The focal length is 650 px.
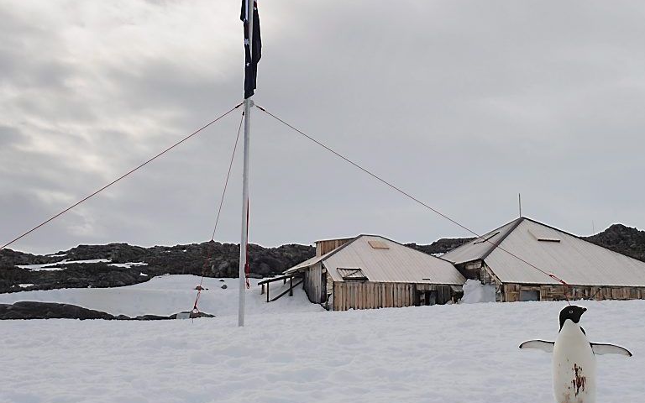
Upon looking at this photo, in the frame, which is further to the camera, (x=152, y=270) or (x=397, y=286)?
(x=152, y=270)

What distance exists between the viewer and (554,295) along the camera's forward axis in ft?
118

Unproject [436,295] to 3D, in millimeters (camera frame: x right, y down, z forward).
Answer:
(6699, 5556, 38408)

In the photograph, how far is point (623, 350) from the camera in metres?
9.94

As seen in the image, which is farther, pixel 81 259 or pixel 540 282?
pixel 81 259

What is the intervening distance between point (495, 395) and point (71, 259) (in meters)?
62.6

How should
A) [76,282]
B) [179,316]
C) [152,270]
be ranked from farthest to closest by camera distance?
[152,270]
[76,282]
[179,316]

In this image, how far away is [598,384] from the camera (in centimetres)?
1211

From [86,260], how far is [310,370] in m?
56.5

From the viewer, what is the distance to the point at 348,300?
120 ft

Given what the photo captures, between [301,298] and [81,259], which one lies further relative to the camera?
[81,259]

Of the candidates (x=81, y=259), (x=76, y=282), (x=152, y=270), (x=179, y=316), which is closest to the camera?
(x=179, y=316)

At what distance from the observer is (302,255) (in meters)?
68.1

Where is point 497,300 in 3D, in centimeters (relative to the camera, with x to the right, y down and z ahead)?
(967, 550, 3592)

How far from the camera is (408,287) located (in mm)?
37997

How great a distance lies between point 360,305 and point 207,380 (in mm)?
24793

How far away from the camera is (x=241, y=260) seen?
20202mm

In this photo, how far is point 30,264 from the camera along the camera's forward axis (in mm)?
61523

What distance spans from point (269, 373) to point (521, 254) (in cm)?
2844

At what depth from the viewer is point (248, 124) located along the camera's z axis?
68.6 feet

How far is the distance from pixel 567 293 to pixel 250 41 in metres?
24.3

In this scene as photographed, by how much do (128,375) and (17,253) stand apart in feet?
233

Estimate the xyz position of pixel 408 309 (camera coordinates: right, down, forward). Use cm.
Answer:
(330, 413, 2504)
